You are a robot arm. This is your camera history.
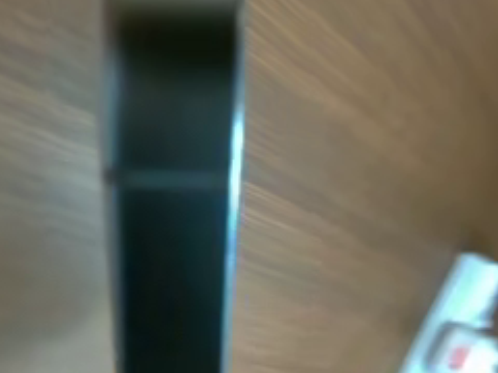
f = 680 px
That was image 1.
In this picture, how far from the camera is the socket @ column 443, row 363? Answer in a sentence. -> The depth is 55.4 cm.
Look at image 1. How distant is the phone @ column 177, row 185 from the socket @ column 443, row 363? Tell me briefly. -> Best guess: 55.0 cm.
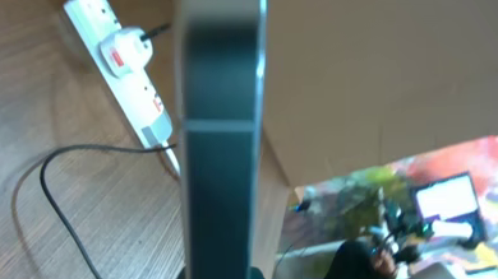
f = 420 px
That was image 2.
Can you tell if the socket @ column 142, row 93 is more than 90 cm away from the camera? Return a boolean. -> false
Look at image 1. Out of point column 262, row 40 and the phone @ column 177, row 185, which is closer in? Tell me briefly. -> Going with the phone @ column 177, row 185.
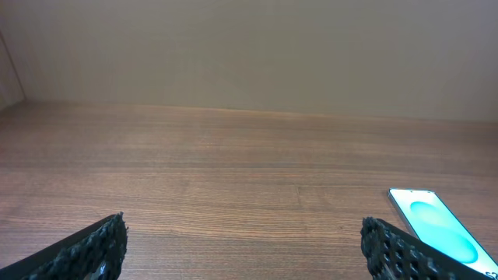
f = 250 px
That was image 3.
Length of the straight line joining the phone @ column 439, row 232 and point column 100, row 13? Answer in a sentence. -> That's roughly 71.4 cm.
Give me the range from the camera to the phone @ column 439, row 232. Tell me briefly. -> 31.2 cm, roughly.
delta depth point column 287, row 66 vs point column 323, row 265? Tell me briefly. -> Around 30.9 cm, I think.
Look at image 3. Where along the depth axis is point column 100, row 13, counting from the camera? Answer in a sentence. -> Its depth is about 53.4 cm.
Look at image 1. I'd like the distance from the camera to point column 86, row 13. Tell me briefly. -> Estimated at 25.4 cm.
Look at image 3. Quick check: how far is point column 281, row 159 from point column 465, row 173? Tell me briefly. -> Just about 32.4 cm.
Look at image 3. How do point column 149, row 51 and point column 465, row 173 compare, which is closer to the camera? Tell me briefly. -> Closer: point column 465, row 173
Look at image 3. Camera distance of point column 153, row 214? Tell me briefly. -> About 32.5 cm from the camera.
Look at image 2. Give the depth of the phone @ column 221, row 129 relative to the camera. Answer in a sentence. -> The depth is 4.8 cm.
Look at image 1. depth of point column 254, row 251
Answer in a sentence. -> I'd estimate 37.4 cm.
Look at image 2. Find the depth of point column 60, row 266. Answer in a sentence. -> It's roughly 36.4 cm from the lens.
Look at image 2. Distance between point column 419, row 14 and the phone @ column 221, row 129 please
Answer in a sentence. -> The distance is about 81.9 cm.
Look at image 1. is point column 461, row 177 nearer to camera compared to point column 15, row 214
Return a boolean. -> false
